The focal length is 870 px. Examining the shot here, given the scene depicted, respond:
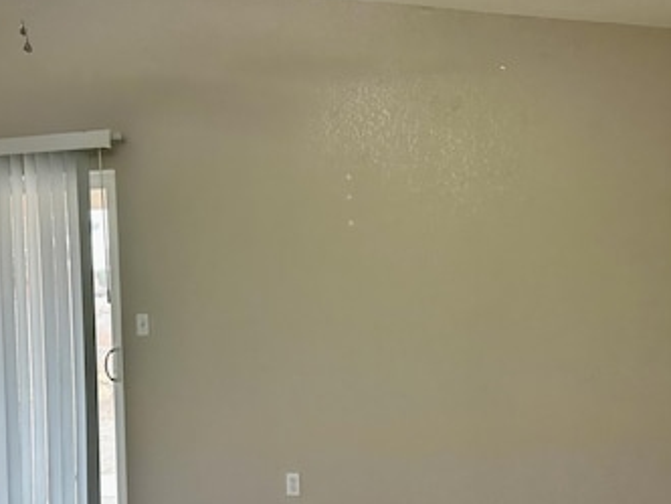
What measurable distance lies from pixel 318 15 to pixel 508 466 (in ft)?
7.50

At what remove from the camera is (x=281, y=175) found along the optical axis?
4.20 m

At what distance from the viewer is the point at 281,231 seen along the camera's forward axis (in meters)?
4.18

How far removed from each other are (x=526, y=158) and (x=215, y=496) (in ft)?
7.17

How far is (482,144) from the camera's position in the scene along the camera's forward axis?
3.99m

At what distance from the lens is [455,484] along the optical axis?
397 cm

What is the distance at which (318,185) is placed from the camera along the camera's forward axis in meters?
4.15

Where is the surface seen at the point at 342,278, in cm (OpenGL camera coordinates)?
(3, -13, -411)

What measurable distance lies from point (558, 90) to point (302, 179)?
1.25 metres

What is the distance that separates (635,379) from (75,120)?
9.71 feet

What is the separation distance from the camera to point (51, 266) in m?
4.31

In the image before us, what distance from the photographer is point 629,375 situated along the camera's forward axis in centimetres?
381

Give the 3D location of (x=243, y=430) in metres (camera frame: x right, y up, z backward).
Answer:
(-0.44, -0.86, -4.19)

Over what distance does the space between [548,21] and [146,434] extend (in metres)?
2.72

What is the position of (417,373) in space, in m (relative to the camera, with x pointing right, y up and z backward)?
(0.38, -0.57, -4.03)

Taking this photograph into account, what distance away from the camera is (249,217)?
13.8 ft

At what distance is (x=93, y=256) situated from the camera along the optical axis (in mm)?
4342

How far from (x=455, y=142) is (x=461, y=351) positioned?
959 mm
